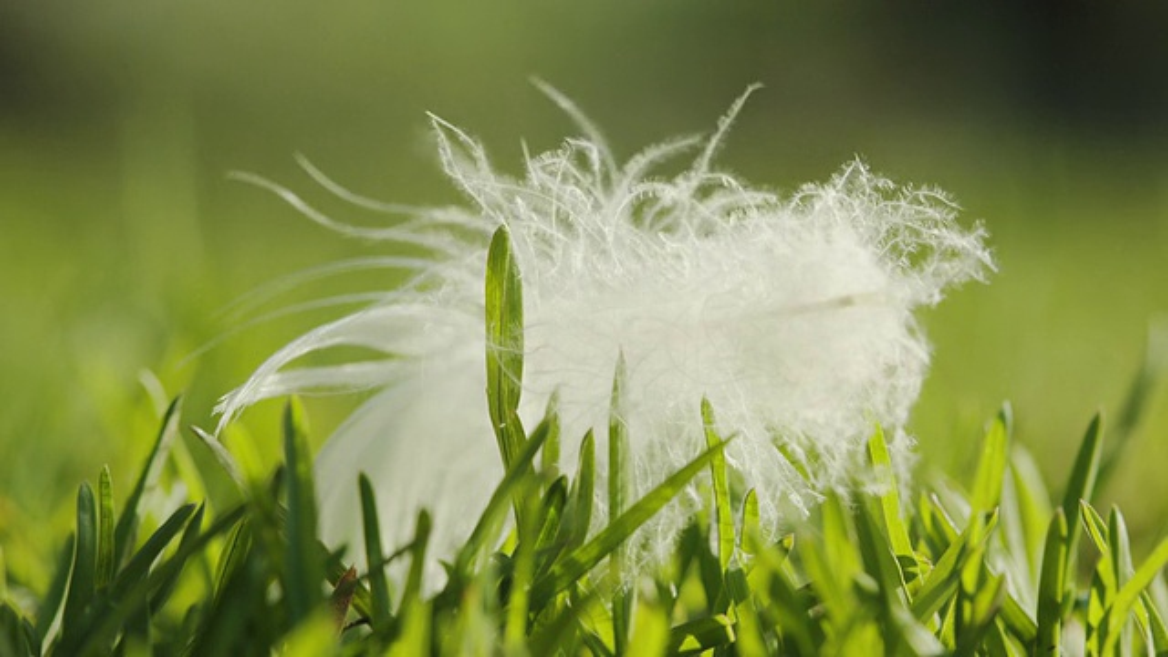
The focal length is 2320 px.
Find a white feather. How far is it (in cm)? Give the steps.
Location: (652, 307)
Endpoints: (225, 400), (986, 269)
Size in the image = sqrt((986 - 225)^2 + (400 - 269)^2) = 772 px
Physical size: about 8.1 cm
Distance from the camera = focal length * physical size / size in the image = 2320 * 8.1 / 772 = 24.3 cm
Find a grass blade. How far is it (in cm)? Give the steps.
Location: (504, 345)
Endpoints: (502, 227), (508, 469)
Size in the image = sqrt((508 - 502)^2 + (469 - 227)^2) = 242 px
Physical size: about 2.5 cm
Distance from the camera = focal length * physical size / size in the image = 2320 * 2.5 / 242 = 24.0 cm
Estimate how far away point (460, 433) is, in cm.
25.5
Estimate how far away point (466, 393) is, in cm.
25.5
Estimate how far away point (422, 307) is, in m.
0.255
